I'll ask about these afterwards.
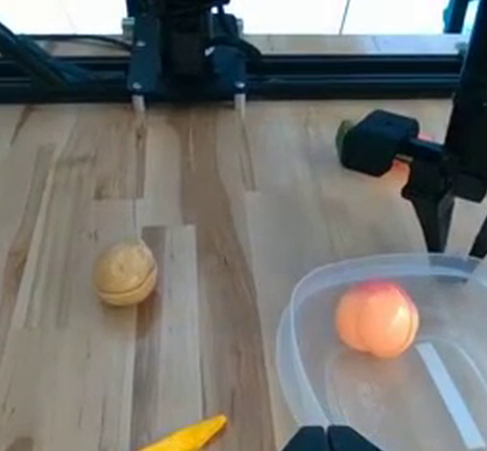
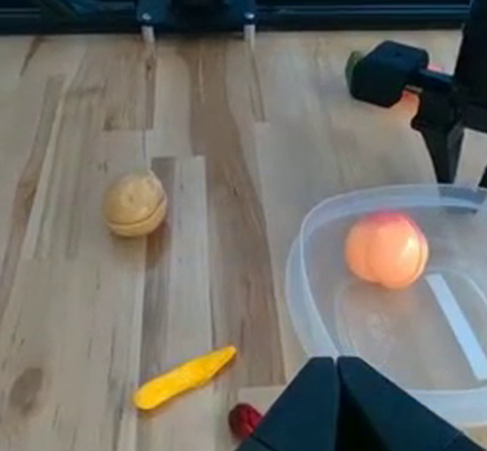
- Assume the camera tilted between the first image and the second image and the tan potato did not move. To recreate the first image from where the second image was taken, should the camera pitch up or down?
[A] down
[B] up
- B
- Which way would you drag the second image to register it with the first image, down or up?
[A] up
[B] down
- B
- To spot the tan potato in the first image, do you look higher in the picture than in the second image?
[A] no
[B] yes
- A
